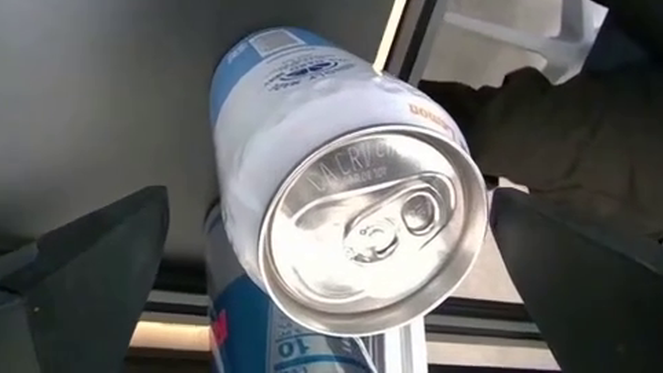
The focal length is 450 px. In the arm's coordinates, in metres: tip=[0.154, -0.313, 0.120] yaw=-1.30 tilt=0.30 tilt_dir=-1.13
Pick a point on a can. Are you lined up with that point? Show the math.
Can: pixel (352, 185)
Going straight down, the gripper lands at: (328, 206)
Offset right in the picture: about 0.002 m
Offset up in the picture: about 0.010 m
Picture right, in the arm's axes = (cos(yaw), sin(yaw)) = (cos(-1.30), sin(-1.30)) = (0.267, -0.964)
Picture up, in the arm's axes = (-sin(yaw), cos(yaw)) = (0.964, 0.267)
Move = offset right * picture right + offset up * picture up = 0.002 * (0.267, -0.964) + 0.010 * (0.964, 0.267) = (0.010, 0.001) m
Target = tip + move = (0.154, -0.313) + (0.010, 0.001) = (0.164, -0.312) m
Distance to move = sqrt(0.010^2 + 0.001^2) = 0.010 m
Lined up (within 0.02 m)? 0.010 < 0.02, so yes
